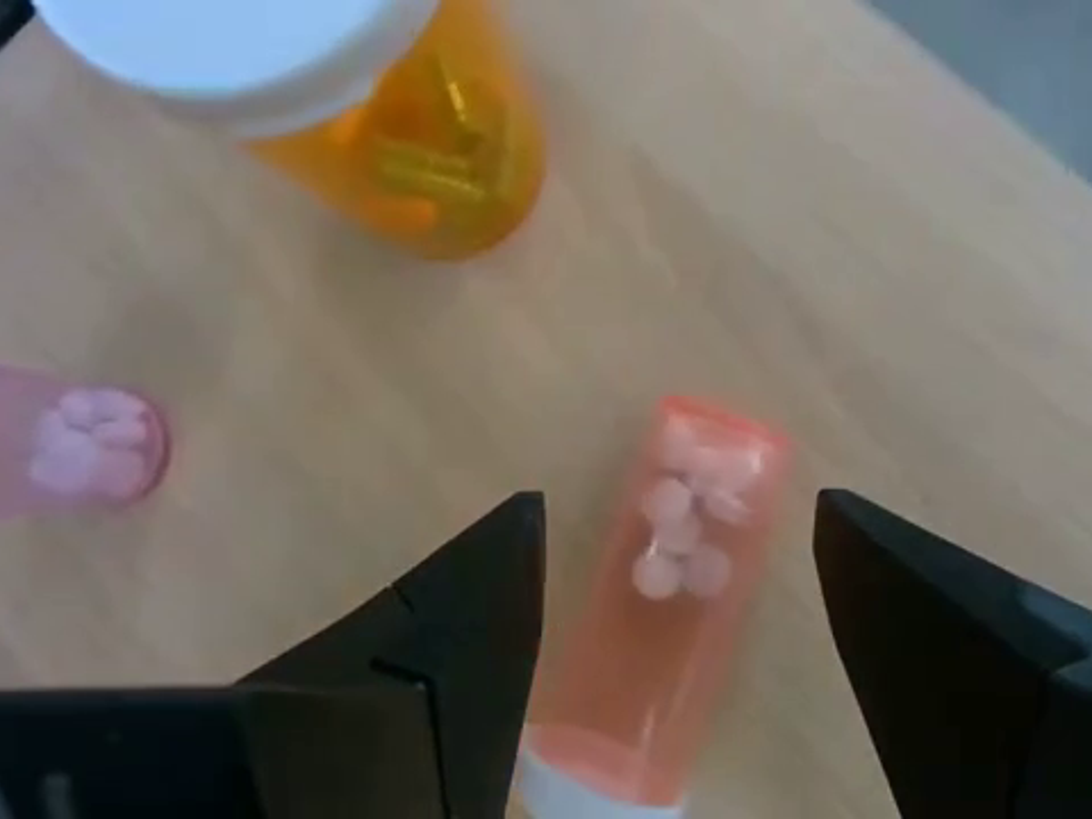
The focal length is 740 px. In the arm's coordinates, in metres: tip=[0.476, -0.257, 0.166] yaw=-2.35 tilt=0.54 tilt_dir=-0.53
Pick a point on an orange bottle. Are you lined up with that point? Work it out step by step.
Orange bottle: pixel (644, 597)
Where the gripper would land: (704, 528)
Offset right in the image ≈ -0.011 m
Offset up in the image ≈ -0.012 m
Image right, in the arm's axes = (cos(yaw), sin(yaw)) = (cos(-2.35), sin(-2.35)) = (-0.703, -0.711)
Image up, in the arm's axes = (-sin(yaw), cos(yaw)) = (0.711, -0.703)
Move = offset right · image right + offset up · image up = -0.011 · (-0.703, -0.711) + (-0.012) · (0.711, -0.703) = (-0.001, 0.016) m
Target = tip + move = (0.476, -0.257) + (-0.001, 0.016) = (0.475, -0.241) m
Length of the move = √((-0.001)² + 0.016²) = 0.016 m
Lined up (within 0.02 m)? 0.016 < 0.02, so yes
